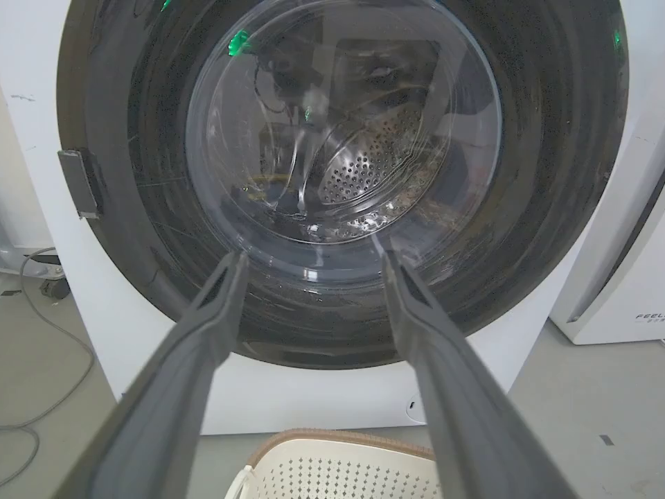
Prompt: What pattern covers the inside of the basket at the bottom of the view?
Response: Rows of small holes

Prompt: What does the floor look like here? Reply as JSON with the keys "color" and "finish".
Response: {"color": "grey", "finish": "smooth and plain"}

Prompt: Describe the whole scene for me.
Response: A white front-loading washing machine with a large, dark-rimmed round door fills most of the view, and its metal drum can be seen through the clear window. Two grey gripper fingers reach in from the bottom, with a light-colored basket with a tan rim on the grey floor between them. A cable lies on the floor to the left, and part of another white object stands to the right.

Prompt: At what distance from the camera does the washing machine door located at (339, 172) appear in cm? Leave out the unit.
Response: 38.3

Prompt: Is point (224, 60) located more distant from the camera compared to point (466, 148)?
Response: Nope

